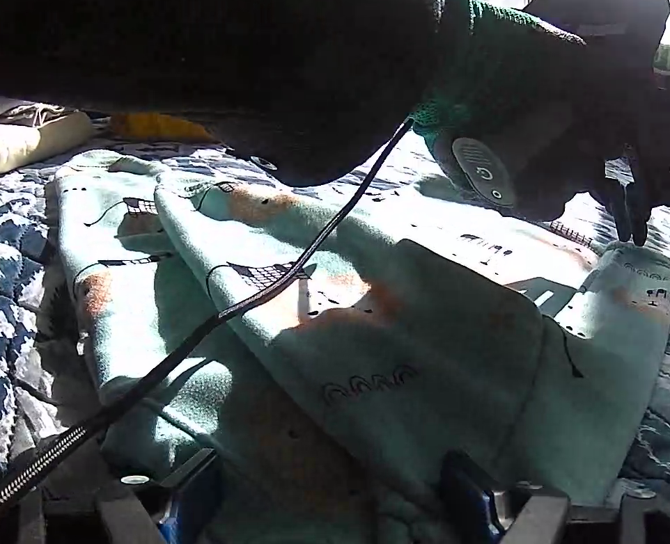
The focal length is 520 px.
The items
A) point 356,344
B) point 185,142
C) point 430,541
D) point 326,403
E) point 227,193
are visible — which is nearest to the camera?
point 430,541

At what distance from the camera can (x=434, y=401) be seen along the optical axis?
160 mm

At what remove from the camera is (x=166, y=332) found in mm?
204

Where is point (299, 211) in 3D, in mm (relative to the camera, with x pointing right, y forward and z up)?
(-19, 279, 33)

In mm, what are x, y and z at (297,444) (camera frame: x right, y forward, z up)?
(-12, 159, -55)

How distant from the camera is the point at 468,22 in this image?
0.196 m

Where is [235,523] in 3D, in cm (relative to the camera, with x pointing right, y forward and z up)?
(-2.8, 13.2, -7.0)

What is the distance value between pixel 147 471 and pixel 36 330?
11.3 cm

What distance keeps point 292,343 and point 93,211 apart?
22.0 centimetres

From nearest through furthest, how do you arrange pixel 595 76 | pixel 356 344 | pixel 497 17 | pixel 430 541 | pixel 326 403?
1. pixel 430 541
2. pixel 326 403
3. pixel 356 344
4. pixel 497 17
5. pixel 595 76

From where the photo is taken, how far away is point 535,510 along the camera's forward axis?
0.258 feet

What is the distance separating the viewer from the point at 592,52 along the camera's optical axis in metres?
0.226

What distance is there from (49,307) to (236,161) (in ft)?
1.021

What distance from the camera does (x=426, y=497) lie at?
0.128m

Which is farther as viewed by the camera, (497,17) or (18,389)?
(497,17)

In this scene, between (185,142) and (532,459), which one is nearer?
(532,459)

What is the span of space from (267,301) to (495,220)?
264 mm

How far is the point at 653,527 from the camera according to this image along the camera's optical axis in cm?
6.9

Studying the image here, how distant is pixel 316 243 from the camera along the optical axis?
9.86 inches

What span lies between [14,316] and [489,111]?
24.3 cm

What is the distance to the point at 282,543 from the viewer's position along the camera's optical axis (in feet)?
0.412

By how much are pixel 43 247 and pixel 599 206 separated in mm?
552

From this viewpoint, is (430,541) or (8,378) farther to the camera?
(8,378)
